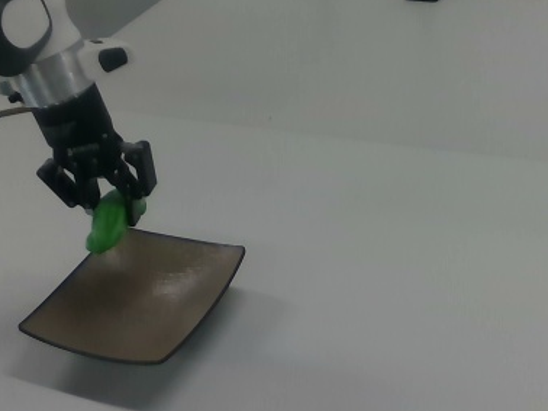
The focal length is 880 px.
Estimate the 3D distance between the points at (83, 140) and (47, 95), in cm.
6.4
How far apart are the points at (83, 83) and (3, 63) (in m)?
0.126
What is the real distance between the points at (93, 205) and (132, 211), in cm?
4.9
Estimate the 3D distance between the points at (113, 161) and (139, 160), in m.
0.033
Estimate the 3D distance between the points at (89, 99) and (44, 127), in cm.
5.8
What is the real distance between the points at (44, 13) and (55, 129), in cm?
13.8
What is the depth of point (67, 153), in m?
0.992
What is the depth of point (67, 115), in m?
0.939
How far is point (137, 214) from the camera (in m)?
1.024
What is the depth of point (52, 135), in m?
0.953
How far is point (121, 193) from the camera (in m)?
1.006
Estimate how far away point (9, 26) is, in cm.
81.4
